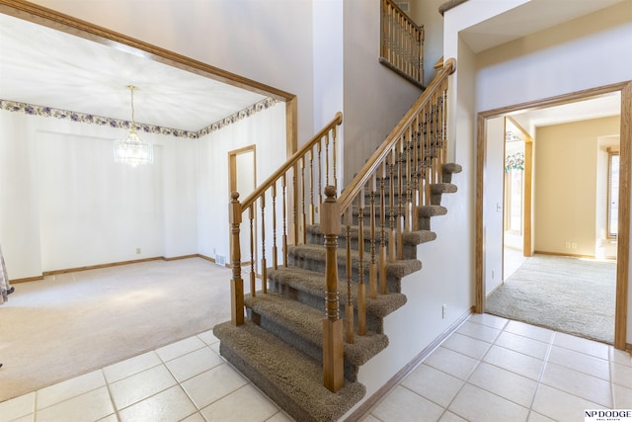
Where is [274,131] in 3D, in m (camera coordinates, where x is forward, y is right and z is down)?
(3.99, -0.61, -1.15)

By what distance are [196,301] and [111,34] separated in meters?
2.74

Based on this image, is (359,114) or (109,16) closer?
(109,16)

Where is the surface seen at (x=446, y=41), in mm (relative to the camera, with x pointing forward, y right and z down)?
(2676, 1278, -1660)

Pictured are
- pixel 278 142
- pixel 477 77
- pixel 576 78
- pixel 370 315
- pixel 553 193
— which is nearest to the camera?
pixel 370 315

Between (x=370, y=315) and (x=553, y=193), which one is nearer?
(x=370, y=315)

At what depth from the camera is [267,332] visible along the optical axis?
2096 mm

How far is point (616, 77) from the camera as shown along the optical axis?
7.09ft

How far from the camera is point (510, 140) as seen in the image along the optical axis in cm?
636

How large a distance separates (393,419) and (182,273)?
4.10m

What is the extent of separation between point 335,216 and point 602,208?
656cm

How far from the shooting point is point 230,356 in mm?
2072

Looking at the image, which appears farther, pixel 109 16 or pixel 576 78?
pixel 576 78

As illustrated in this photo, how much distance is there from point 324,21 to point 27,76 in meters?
3.53

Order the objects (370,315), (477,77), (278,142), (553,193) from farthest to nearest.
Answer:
(553,193) → (278,142) → (477,77) → (370,315)

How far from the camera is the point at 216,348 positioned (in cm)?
232

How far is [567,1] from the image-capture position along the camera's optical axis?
2156mm

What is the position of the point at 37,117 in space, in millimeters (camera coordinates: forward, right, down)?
(4254, -4333, -1457)

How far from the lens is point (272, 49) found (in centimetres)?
276

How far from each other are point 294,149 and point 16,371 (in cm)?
287

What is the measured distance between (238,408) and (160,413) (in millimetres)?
452

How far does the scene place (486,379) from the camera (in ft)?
6.18

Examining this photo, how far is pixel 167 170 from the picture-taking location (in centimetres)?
563
